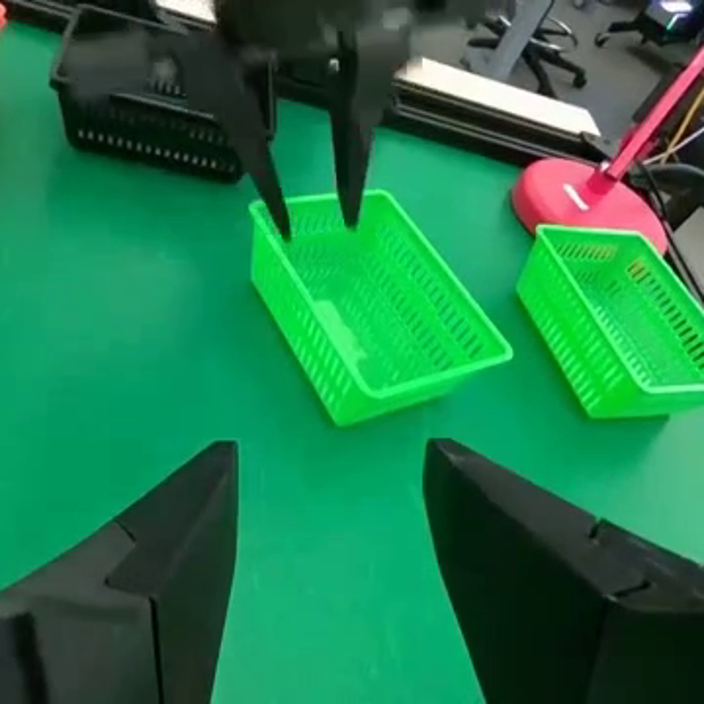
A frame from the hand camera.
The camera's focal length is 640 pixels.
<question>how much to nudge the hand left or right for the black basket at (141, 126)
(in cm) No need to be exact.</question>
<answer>10 centimetres left</answer>
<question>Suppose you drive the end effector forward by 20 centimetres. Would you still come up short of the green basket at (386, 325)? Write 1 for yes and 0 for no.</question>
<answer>1</answer>
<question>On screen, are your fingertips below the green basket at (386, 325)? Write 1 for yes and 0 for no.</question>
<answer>1</answer>
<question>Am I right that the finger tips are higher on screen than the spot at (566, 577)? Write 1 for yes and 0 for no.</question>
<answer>1</answer>
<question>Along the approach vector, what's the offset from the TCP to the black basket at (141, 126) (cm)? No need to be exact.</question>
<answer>36 centimetres</answer>
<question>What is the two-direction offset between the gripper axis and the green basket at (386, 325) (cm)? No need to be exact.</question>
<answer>7 centimetres right; 7 centimetres down</answer>
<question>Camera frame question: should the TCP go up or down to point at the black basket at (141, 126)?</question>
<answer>up</answer>
